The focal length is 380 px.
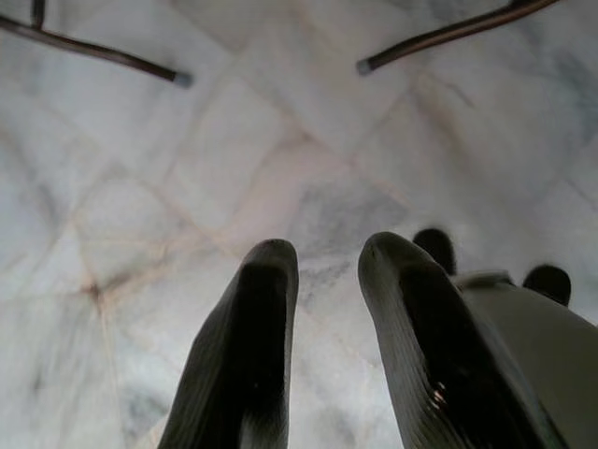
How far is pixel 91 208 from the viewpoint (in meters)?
0.760

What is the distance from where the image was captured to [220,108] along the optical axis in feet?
2.334

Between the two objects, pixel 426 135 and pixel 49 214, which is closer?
pixel 426 135

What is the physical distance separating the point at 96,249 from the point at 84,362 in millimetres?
222

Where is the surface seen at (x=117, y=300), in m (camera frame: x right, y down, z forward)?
(-0.359, 0.148, 0.731)

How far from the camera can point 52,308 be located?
2.474 ft

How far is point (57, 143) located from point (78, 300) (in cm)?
34.2

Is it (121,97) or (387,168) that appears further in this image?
(121,97)

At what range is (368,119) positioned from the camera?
669mm

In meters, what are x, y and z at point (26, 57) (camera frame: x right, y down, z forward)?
(-0.618, -0.371, 0.845)

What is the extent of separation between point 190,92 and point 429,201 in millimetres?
491

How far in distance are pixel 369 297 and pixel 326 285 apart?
23.01 inches

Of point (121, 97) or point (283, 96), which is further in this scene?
point (121, 97)

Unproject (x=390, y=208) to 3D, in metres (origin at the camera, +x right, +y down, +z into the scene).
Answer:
(0.150, -0.027, 0.661)

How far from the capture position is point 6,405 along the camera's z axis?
76.1 centimetres

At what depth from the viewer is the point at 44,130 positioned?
0.824 metres

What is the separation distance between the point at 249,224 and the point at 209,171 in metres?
0.125

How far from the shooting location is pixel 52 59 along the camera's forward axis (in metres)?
0.837

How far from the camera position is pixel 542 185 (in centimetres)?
63.3

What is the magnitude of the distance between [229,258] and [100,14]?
0.619 meters

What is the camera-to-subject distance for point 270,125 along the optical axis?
692mm
